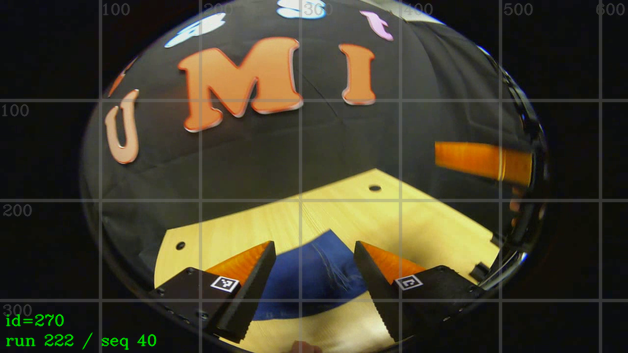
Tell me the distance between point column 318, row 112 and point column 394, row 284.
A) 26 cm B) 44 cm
B
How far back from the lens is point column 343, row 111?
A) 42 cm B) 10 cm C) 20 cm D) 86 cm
A
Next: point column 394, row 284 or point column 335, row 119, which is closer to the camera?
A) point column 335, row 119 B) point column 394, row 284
B
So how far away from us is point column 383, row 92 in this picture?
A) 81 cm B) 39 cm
B
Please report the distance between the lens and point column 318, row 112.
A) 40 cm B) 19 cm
A
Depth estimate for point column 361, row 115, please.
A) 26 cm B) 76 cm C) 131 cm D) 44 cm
D
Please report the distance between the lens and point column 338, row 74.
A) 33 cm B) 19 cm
A
